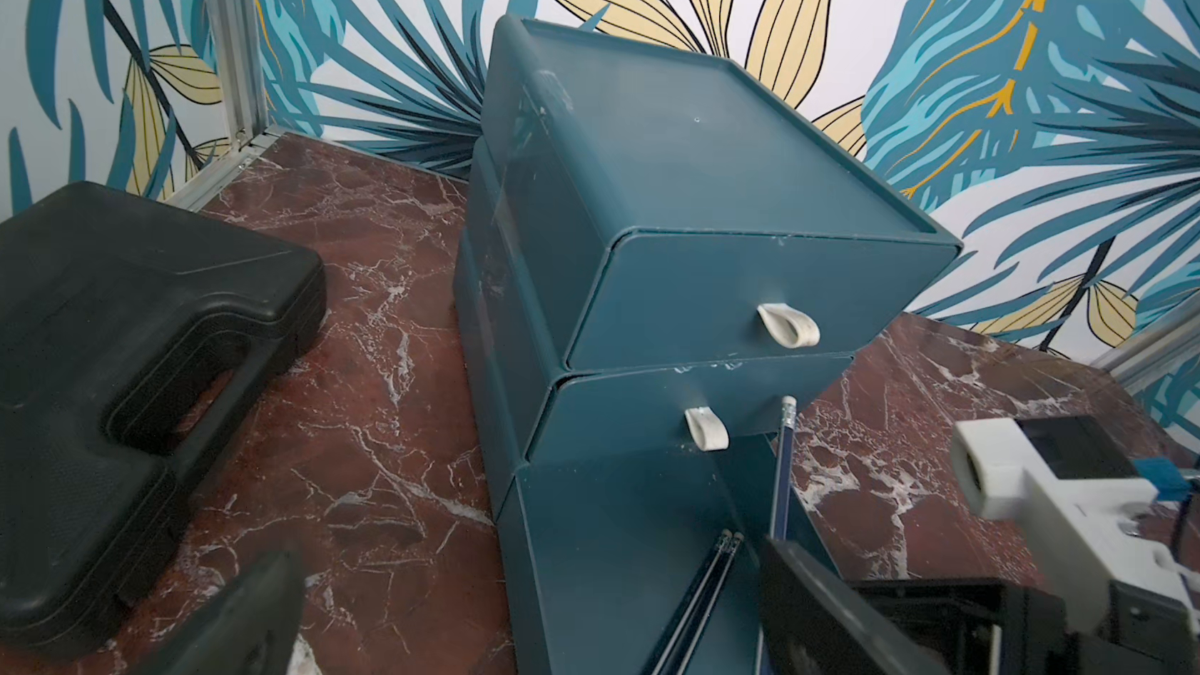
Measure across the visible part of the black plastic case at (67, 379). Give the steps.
Physical span ≈ 25.6 cm
Edge pixels: (1, 641), (115, 191)
Span in pixels = √((115 - 1)² + (641 - 191)²) = 464 px
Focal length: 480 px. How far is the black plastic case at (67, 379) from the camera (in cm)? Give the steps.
Distance from the camera = focal length × physical span / span in pixels = 480 × 25.6 / 464 = 26.5 cm
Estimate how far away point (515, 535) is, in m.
0.262
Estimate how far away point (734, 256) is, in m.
0.185
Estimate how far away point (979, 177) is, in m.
0.549
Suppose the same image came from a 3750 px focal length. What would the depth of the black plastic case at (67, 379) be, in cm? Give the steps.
Distance from the camera = focal length × physical span / span in pixels = 3750 × 25.6 / 464 = 206.9 cm
